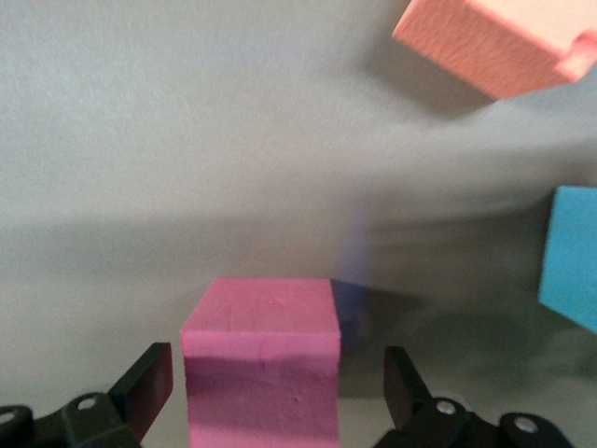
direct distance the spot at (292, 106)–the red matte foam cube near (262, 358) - 111 millimeters
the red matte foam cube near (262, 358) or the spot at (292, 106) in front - The red matte foam cube near (262, 358)
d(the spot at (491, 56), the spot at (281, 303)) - 126 millimeters
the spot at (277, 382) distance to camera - 127 millimeters
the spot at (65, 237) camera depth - 184 millimeters
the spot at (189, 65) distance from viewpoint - 166 millimeters
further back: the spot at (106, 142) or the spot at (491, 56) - The spot at (106, 142)
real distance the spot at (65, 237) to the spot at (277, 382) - 136 millimeters
